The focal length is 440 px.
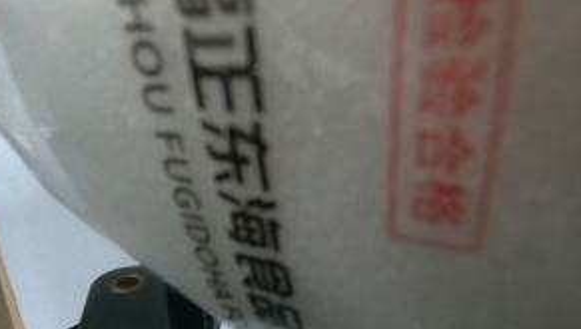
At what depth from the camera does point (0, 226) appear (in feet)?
0.65

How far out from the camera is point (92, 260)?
0.18 meters

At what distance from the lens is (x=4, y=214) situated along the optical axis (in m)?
0.20

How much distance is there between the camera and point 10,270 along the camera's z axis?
7.27 inches

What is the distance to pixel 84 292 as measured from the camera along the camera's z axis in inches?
6.92

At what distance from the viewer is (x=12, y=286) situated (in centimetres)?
18.0

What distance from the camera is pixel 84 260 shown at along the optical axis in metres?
0.18
